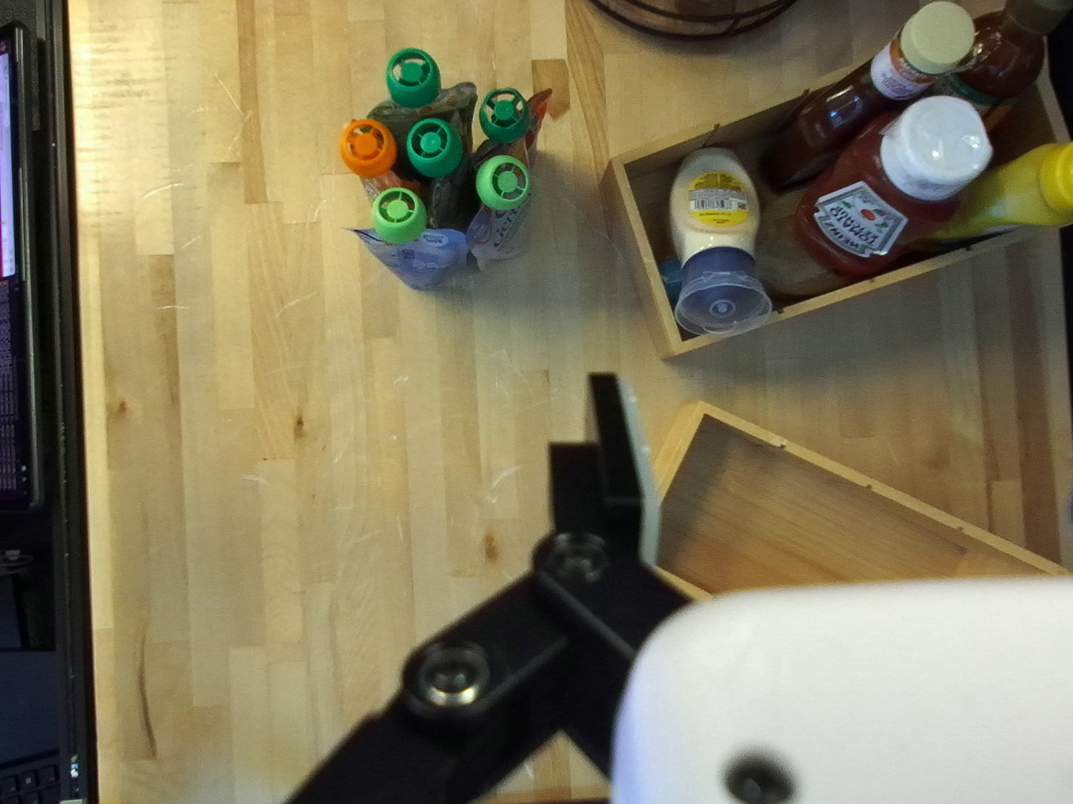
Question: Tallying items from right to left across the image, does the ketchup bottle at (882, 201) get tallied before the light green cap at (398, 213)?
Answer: Yes

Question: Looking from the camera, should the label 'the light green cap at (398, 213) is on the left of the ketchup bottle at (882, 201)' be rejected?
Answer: No

